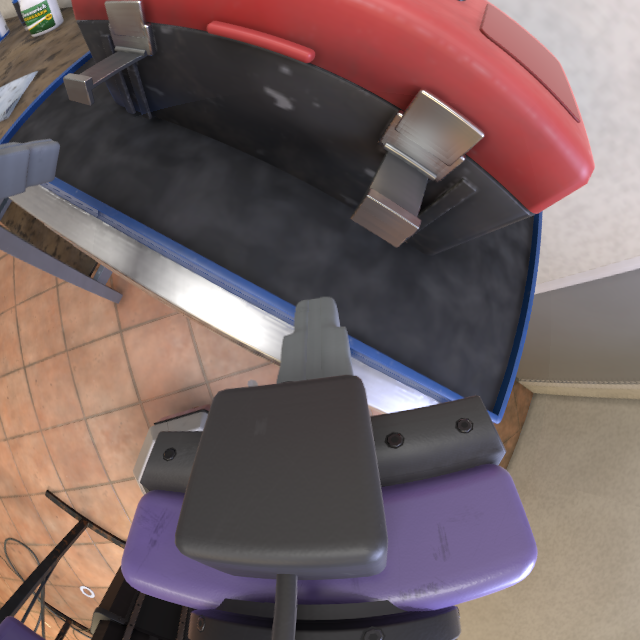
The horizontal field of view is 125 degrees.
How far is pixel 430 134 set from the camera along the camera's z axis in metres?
0.128

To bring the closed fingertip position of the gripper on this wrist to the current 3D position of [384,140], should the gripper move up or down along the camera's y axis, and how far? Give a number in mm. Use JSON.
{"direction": "up", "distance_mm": 106}

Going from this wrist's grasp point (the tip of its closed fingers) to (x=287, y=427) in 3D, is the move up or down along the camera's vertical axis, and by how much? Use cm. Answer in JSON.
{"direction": "down", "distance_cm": 1.8}

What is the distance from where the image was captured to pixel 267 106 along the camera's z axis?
0.536 ft

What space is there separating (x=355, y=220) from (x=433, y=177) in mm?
62

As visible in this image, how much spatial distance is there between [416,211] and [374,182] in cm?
2.7

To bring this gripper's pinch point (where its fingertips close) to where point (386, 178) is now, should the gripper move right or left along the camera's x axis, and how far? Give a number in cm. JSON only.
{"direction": "right", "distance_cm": 3.6}

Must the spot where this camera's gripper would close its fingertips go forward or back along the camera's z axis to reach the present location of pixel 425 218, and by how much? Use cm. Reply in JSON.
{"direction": "forward", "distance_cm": 4.3}

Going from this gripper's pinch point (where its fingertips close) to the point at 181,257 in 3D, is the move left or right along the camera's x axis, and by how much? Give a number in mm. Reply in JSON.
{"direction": "left", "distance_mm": 106}

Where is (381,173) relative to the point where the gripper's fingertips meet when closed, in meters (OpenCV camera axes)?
(0.034, -0.079, -0.015)

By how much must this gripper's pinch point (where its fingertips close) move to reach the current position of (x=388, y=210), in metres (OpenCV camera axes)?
(0.033, -0.052, -0.029)

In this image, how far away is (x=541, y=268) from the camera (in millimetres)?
613

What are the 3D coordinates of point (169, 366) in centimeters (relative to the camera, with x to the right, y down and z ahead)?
(-60.0, 18.5, 105.9)

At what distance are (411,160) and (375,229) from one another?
0.055 m

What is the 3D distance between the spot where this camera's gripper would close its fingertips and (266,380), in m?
1.038

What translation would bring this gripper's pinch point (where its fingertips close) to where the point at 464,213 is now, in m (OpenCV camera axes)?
(0.101, -0.075, 0.021)

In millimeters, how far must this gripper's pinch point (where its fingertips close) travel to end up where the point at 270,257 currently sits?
94

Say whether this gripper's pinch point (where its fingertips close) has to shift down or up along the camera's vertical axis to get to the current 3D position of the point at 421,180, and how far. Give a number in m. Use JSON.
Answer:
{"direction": "up", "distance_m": 0.082}

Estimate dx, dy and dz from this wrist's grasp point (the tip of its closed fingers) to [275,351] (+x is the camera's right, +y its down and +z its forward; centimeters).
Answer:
(-3.8, 2.7, 9.4)

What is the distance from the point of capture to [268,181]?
0.235 metres
